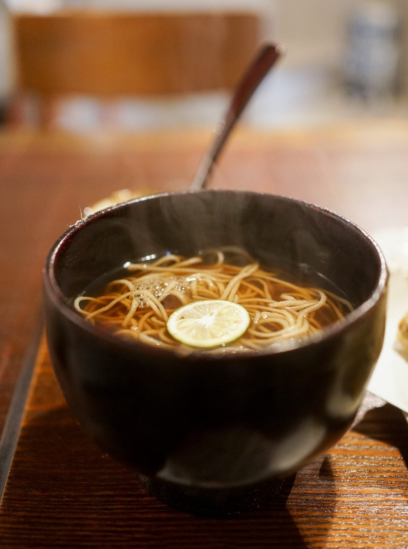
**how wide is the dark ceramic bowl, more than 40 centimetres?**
Nope

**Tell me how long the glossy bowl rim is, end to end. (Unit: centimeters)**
Probably 14.5 centimetres.

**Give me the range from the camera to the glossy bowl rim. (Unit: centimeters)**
The glossy bowl rim sits about 32.8 centimetres away.

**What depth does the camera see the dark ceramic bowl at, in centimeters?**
Close to 33.1 centimetres.

